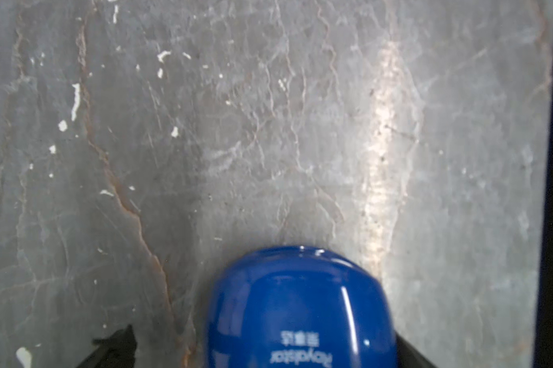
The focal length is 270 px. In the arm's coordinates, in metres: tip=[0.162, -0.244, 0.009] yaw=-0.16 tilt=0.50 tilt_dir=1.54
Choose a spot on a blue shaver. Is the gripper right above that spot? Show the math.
Blue shaver: at (300, 341)
Where the gripper would land: (252, 340)
Gap right in the image ≈ 0.014 m
Gap up in the image ≈ 0.013 m
Image right, in the arm's axes = (cos(yaw), sin(yaw)) = (cos(-0.16), sin(-0.16)) = (0.987, -0.159)
Image up, in the arm's axes = (-sin(yaw), cos(yaw)) = (0.159, 0.987)
Move = gap right × image right + gap up × image up = 0.014 × (0.987, -0.159) + 0.013 × (0.159, 0.987) = (0.016, 0.011) m
Goal = tip + move = (0.162, -0.244) + (0.016, 0.011) = (0.178, -0.233) m
Distance to move = √(0.016² + 0.011²) = 0.019 m
Lined up (within 0.02 m)? 0.019 < 0.02, so yes
